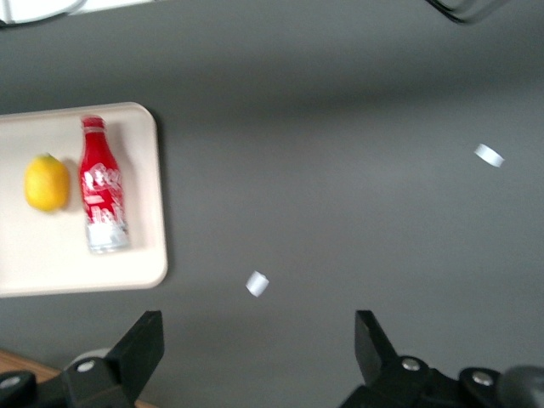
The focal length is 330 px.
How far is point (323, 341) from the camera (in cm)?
46.8
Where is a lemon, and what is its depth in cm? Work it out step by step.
Position in the image: (46, 176)
Edge pixels: (47, 154), (47, 211)
Size in the image = 211 − 154 = 57 px
Physical size ≈ 7.9 cm
Distance from the camera = focal length × physical size / size in the image = 330 × 7.9 / 57 = 45.7 cm
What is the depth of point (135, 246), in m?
0.479
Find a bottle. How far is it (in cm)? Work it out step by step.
Position in the image: (100, 186)
Edge pixels: (92, 116), (109, 251)
Size in the image = √((109 − 92)² + (251 − 116)²) = 136 px
Physical size ≈ 19.1 cm
Distance from the camera = focal length × physical size / size in the image = 330 × 19.1 / 136 = 46.3 cm
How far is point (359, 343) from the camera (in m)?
0.127
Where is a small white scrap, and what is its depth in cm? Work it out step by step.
Position in the image: (486, 153)
Edge pixels: (478, 148), (501, 163)
Size in the image = √((501 − 478)² + (163 − 148)²) = 27 px
Physical size ≈ 4.0 cm
Distance from the camera = focal length × physical size / size in the image = 330 × 4.0 / 27 = 48.9 cm
